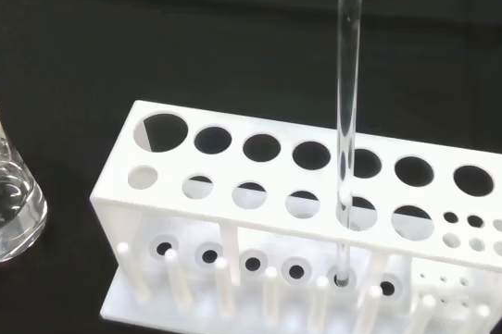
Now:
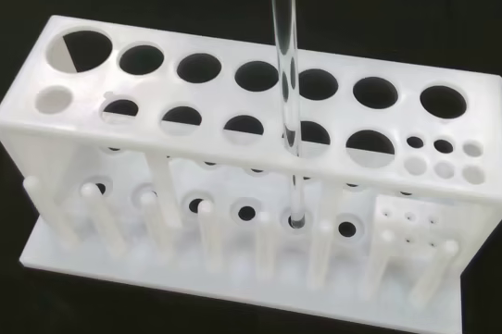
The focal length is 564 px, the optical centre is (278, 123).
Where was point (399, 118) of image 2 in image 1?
[436, 195]
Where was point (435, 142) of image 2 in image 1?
[468, 218]
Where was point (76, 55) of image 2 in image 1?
hidden
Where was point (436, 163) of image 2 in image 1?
[470, 237]
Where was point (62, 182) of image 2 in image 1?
[136, 242]
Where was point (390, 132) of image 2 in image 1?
[428, 208]
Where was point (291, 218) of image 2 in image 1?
[336, 277]
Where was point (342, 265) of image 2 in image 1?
[383, 321]
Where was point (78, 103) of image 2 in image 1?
[162, 179]
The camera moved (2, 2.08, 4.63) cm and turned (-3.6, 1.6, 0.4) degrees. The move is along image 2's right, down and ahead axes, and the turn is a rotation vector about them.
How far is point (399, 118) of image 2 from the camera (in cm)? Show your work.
In image 1: (436, 195)
Lens distortion: small
With the camera's turn undone = (436, 195) rotated by (3.6, -1.6, -0.4) degrees = (419, 158)
Parallax in y = 158 - 118 = 40 px
Pixels from centre = 158 - 123 = 35 px
Depth = (focal length · move down - pixels from centre · move ahead) / parallax = (564 · 2.08 - 35 · 4.63) / 40 = (1173.12 - 162.05) / 40 = 1011.07 / 40 = 25.3 cm
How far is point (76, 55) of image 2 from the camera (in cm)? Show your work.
In image 1: hidden, so can't triangulate
Estimated depth ≈ 39.4 cm
